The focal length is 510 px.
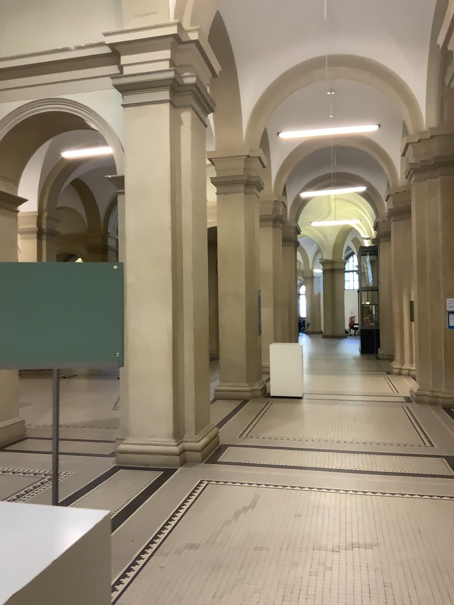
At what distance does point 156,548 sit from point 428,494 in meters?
2.41

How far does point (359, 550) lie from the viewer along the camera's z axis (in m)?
3.38

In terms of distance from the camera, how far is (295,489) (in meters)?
4.52

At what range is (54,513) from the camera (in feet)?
4.99

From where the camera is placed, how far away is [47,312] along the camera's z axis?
1922 mm

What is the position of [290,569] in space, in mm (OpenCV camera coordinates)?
(403, 1701, 3145)

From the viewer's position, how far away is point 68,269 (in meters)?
1.93

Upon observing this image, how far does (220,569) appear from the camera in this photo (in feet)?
10.3

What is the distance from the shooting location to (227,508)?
4.11 m

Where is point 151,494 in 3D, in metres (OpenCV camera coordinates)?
(-0.65, 1.72, 4.38)

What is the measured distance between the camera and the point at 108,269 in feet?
6.39

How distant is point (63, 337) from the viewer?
1.92 m

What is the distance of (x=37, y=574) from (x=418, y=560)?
112 inches

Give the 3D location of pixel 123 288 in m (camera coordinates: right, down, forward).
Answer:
(-0.41, -0.03, 2.00)
